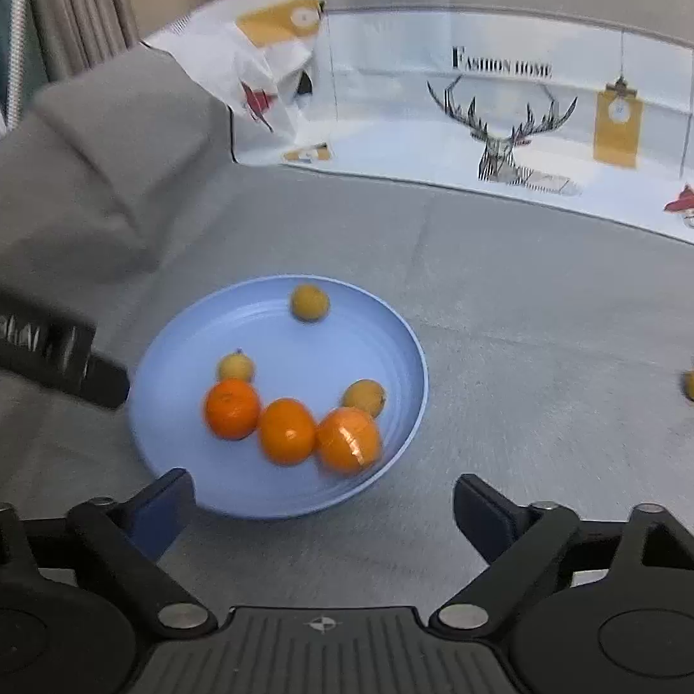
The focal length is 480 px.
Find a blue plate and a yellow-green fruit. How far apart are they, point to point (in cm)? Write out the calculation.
Blue plate: pixel (309, 362), depth ≈ 33.6 cm
Yellow-green fruit: pixel (365, 394), depth ≈ 29.5 cm
Offset in the image plane ≈ 4.1 cm
Depth offset = 33.6 - 29.5 = 4.1 cm
Straight-line distance = √(offset in the image plane² + depth offset²) = √(4.1² + 4.1²) = 5.8 cm
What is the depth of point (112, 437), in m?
0.316
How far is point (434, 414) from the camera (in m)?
0.309
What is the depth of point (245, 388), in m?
0.298
